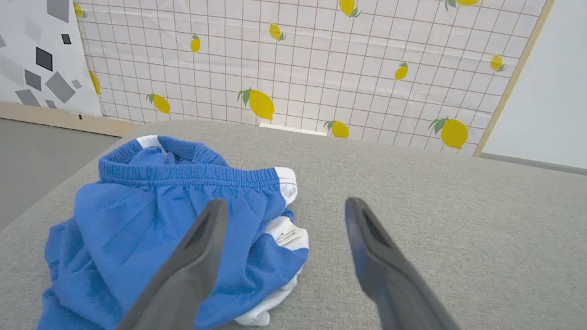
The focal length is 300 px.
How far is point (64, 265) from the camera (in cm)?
17.6
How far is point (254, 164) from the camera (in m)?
0.347
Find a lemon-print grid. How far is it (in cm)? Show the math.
Location: (322, 72)
Endpoints: (89, 64), (515, 64)
Span in pixels = 515 − 89 = 426 px
Actual span ≈ 123.1 cm
Distance from the camera = focal length × actual span / span in pixels = 300 × 123.1 / 426 = 86.7 cm
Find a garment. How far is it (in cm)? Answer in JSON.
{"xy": [164, 175], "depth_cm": 21.8}
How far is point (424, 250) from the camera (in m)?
0.249
